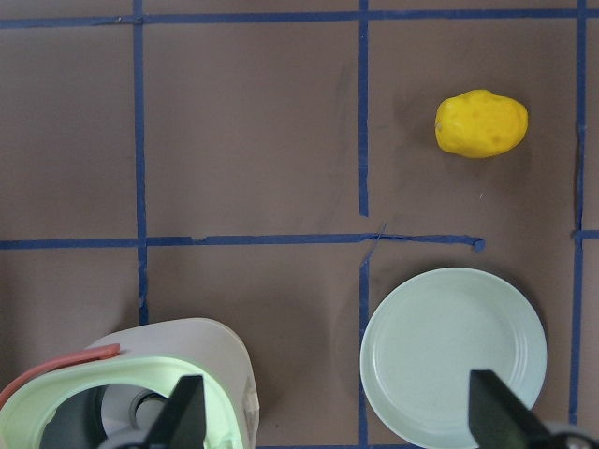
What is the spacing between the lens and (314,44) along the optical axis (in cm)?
46.4

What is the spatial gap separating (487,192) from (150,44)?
15.59 inches

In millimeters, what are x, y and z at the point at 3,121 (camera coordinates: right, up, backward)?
(-324, 112, -470)

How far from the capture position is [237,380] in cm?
35.9

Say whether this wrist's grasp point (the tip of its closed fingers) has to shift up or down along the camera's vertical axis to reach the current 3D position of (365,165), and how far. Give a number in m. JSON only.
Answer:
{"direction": "up", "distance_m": 0.122}

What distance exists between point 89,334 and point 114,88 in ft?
0.894

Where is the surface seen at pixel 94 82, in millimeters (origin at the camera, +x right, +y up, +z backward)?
(-223, 153, -467)

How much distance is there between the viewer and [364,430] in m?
0.487

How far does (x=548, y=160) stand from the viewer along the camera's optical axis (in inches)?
18.51

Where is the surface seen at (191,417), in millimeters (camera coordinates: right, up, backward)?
(-33, -58, -130)

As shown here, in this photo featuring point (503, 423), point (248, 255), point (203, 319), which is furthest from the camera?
point (248, 255)

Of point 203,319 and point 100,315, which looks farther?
point 100,315

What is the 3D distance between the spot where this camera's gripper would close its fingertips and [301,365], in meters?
0.338

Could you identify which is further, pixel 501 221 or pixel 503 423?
pixel 501 221

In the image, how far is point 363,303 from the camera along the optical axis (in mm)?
480

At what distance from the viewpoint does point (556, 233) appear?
475 mm

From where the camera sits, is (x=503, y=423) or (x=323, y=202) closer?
(x=503, y=423)

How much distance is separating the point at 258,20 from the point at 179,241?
0.253 metres

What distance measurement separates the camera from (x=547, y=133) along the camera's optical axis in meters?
0.468

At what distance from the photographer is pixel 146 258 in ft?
1.572

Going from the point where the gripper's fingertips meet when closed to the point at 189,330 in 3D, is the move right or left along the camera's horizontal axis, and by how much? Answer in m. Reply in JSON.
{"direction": "left", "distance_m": 0.116}

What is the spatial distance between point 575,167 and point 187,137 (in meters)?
0.421

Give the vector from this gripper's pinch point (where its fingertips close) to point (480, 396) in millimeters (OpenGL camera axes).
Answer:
(44, 4, 24)

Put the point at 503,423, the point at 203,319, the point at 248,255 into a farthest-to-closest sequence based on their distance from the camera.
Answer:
the point at 248,255 → the point at 203,319 → the point at 503,423

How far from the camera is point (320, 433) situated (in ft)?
1.599

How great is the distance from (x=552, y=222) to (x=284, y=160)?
29.9cm

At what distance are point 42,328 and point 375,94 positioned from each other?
45.1cm
